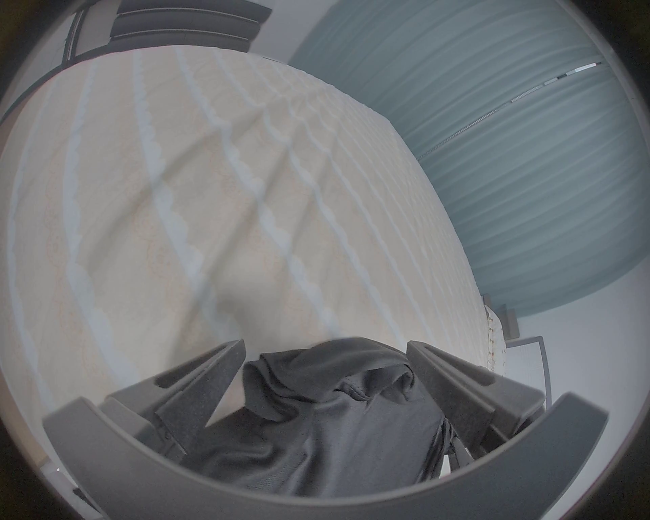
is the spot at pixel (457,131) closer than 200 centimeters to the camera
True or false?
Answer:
true
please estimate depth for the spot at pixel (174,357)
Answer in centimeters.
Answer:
Depth: 7.7 centimeters.
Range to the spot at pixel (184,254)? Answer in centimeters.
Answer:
I'd say 9.9 centimeters.
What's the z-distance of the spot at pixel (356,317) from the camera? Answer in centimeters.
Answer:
Looks like 17.7 centimeters.
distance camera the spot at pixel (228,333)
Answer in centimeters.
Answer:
About 10.2 centimeters.
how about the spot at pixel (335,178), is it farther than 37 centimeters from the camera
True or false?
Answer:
false
